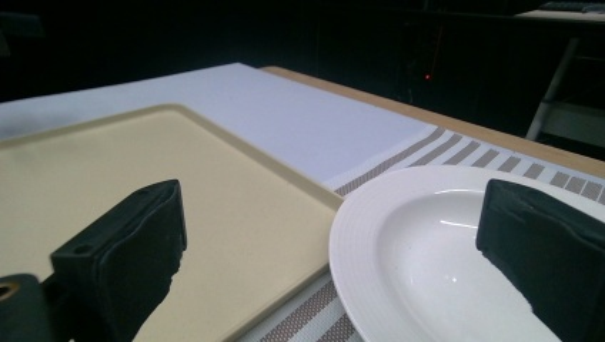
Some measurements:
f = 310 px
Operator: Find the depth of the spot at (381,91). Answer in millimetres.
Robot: The spot at (381,91) sits about 1821 mm away.
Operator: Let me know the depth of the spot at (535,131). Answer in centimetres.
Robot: Looks like 138.7 cm.
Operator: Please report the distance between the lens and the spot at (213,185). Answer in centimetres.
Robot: Roughly 29.9 cm from the viewpoint.
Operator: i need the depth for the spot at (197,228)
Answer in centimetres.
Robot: Roughly 24.8 cm.
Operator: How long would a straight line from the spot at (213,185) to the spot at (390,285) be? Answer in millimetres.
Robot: Just about 189 mm.
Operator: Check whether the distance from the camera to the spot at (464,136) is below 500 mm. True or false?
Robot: True.
